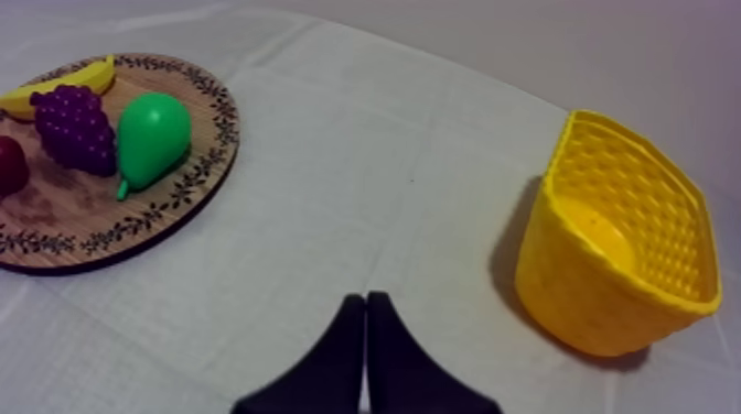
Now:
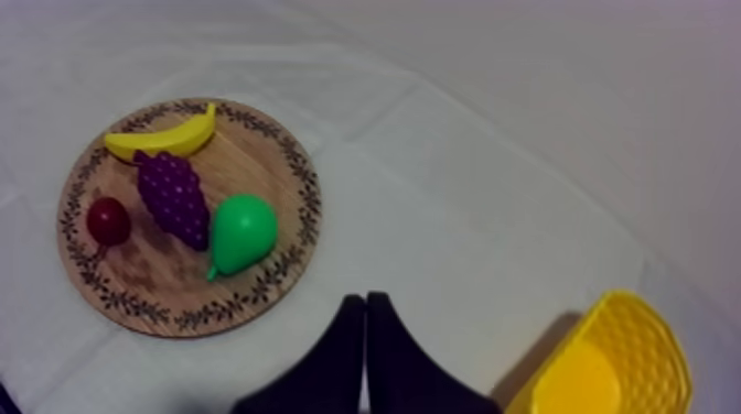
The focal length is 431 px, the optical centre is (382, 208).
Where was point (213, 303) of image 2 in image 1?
[126, 219]
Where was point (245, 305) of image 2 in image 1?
[164, 212]
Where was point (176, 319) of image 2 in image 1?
[83, 244]
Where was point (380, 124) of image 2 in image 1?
[284, 51]
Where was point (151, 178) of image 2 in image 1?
[49, 108]
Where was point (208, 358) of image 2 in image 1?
[128, 284]
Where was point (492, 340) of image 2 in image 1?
[467, 209]
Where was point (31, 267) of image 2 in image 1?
out of view
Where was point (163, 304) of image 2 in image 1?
[67, 233]
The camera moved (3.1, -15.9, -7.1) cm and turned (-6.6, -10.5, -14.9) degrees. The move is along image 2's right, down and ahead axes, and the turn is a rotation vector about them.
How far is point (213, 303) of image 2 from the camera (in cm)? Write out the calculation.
Match in image 1: (126, 219)
Lens distortion: too large to triangulate
Estimated depth ~ 38.0 cm
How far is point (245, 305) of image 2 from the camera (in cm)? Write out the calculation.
Match in image 1: (164, 212)
Lens distortion: too large to triangulate
Estimated depth ~ 38.6 cm
